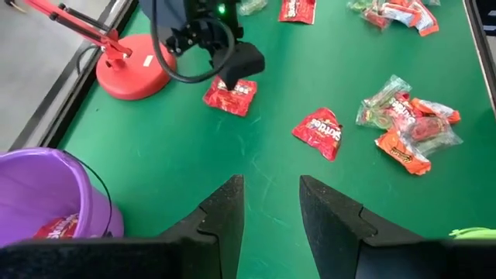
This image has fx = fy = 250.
Horizontal move in the image needed to bring the purple bucket at 49,192 to the orange-red packet at 390,142: right.
In this picture, the red pack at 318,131 is positioned, with respect to the purple bucket at 49,192, to the right.
Vertical direction in the photo, the red pack to the red packet at 59,229: down.
From the jaws, the red packet at 59,229 is off to the left as seen in the photo.
